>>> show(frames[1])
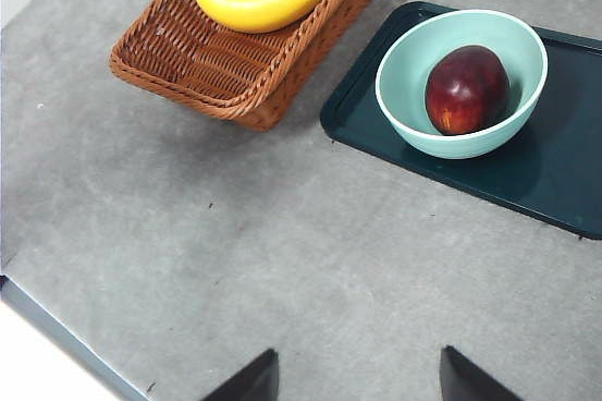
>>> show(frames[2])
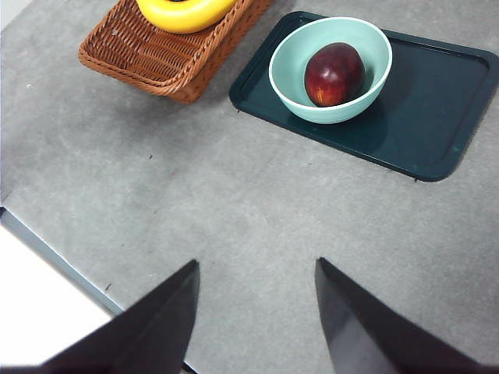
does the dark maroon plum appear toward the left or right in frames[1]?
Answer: right
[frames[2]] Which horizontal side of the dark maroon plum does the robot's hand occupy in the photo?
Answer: left
